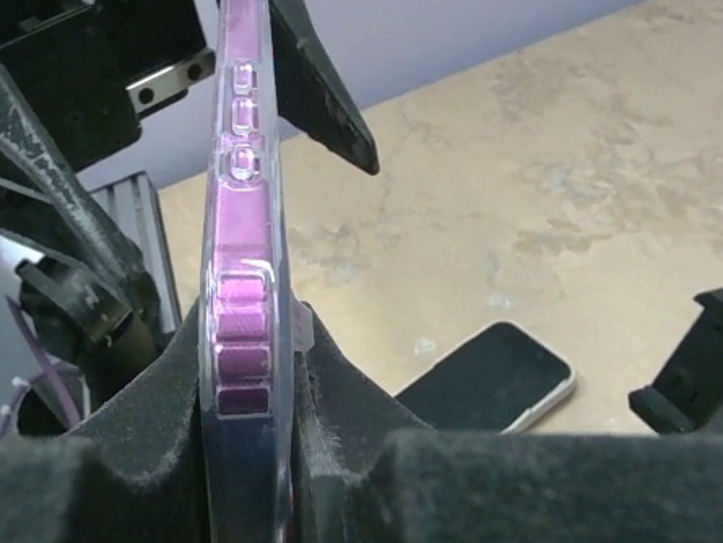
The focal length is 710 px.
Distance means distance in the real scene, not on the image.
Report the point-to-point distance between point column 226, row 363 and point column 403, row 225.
0.578 m
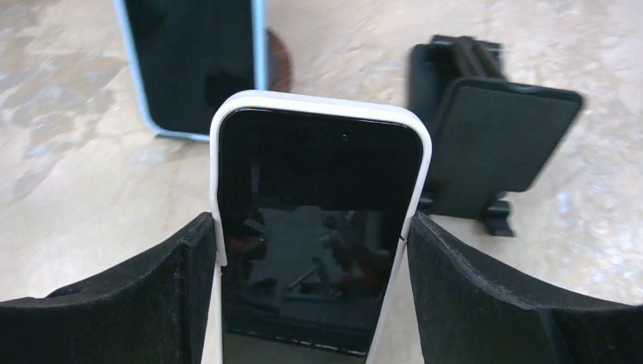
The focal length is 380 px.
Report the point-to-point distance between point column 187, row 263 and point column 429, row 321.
0.075 m
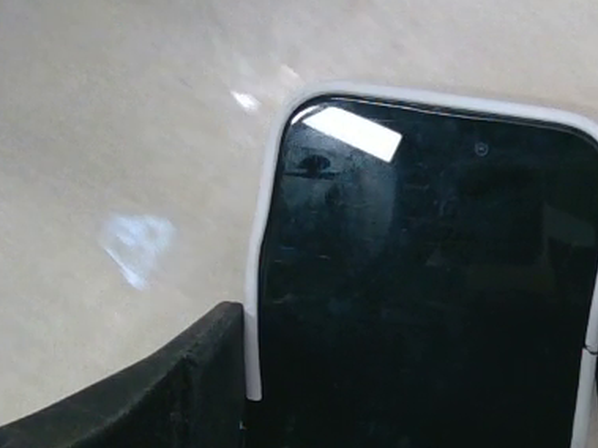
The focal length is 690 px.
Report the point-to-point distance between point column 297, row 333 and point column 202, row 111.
0.055 m
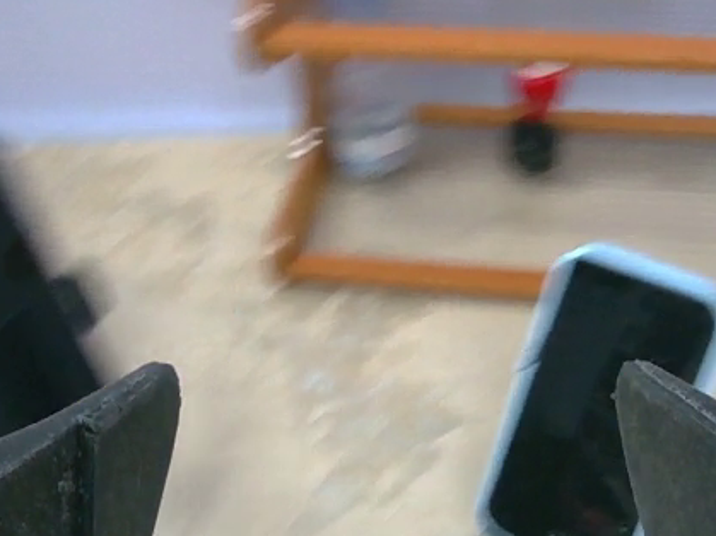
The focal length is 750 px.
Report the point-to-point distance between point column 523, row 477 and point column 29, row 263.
0.233 m
